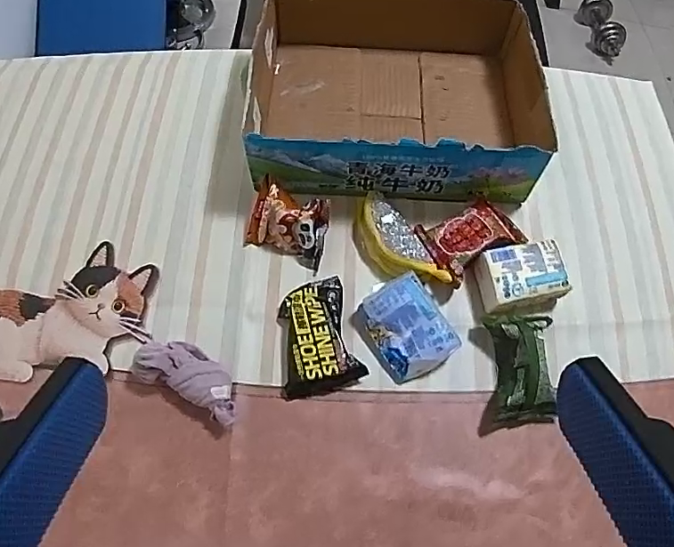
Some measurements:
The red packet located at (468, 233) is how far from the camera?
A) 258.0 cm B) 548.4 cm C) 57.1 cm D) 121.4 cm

C

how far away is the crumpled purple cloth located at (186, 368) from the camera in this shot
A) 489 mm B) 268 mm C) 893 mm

A

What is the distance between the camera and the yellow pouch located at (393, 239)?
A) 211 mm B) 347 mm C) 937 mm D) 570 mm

D

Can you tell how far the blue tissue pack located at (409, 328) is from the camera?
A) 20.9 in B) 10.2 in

A

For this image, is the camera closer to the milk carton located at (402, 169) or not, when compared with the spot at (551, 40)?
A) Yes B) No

A

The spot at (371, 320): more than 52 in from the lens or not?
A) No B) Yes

A

